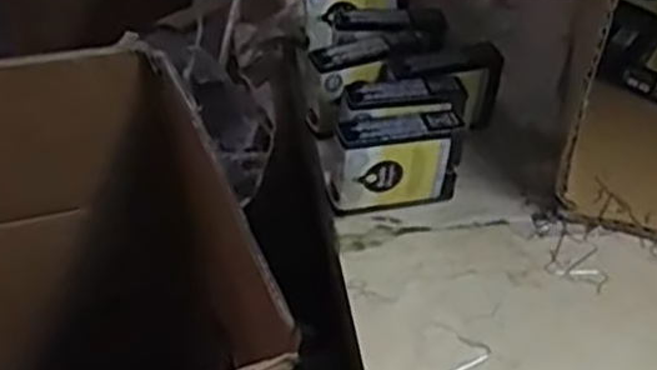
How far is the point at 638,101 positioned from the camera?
584mm

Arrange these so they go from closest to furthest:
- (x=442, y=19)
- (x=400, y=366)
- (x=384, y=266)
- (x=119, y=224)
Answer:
1. (x=400, y=366)
2. (x=384, y=266)
3. (x=442, y=19)
4. (x=119, y=224)

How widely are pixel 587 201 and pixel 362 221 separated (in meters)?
0.133

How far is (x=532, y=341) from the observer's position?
1.497 ft

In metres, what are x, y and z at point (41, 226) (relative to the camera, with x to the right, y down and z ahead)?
(-0.250, 0.036, 0.802)

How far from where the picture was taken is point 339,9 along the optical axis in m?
0.590

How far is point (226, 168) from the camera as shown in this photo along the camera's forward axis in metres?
0.972

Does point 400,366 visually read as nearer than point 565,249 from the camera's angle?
Yes

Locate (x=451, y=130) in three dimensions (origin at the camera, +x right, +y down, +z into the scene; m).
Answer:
(0.069, -0.030, 0.495)

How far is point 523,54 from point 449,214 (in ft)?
0.508

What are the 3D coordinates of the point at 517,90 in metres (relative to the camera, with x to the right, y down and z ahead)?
(0.127, -0.063, 0.591)

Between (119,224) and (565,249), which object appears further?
(119,224)

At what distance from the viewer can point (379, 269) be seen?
1.597 feet

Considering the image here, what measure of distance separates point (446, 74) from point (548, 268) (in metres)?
0.129

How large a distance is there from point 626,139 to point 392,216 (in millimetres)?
165

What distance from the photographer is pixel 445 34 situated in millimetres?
570

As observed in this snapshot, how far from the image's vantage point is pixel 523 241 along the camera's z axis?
50.6 cm

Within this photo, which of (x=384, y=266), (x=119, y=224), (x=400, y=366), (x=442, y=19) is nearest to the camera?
(x=400, y=366)

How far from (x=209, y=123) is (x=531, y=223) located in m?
0.587

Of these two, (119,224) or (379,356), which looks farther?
(119,224)

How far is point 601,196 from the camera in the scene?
0.520m

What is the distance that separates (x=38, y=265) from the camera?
32.39 inches
